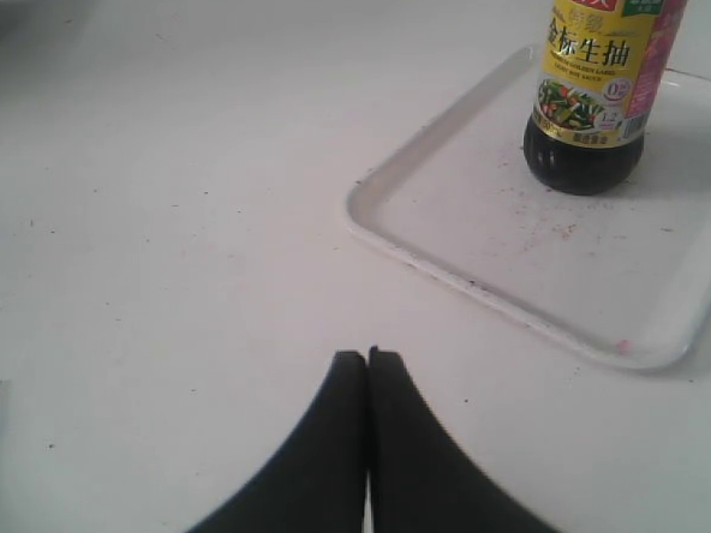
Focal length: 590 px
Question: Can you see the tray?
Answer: Yep

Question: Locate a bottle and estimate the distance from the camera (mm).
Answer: column 590, row 95, 295 mm

